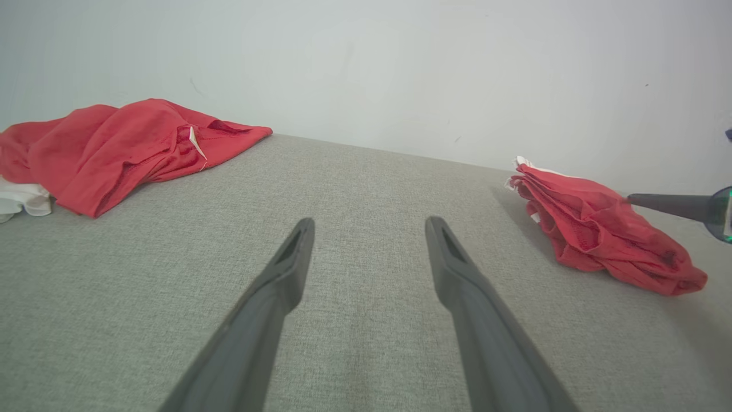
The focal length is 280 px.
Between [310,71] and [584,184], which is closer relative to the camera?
[584,184]

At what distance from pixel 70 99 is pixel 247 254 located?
2.380ft

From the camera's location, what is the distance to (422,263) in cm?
24.4

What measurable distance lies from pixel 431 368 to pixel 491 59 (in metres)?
0.599

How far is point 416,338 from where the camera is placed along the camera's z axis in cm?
19.3

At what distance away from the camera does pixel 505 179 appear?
43.4 cm

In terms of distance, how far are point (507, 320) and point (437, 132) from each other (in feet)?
2.013

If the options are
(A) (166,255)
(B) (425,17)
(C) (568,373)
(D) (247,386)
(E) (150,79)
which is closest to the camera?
(D) (247,386)

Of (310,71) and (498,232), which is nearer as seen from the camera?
(498,232)

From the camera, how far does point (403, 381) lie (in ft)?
0.564

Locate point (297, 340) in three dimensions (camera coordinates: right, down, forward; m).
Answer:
(-0.044, 0.081, 0.181)

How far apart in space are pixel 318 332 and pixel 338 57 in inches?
21.16

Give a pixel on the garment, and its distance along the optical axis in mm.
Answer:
(601, 235), 247 mm

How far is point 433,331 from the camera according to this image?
0.198 meters

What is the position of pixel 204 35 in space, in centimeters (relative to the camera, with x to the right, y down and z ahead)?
(-31.3, -35.8, 52.2)

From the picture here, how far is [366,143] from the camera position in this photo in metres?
0.635

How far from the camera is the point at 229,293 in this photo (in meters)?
0.197

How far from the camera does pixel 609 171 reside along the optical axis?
26.47 inches
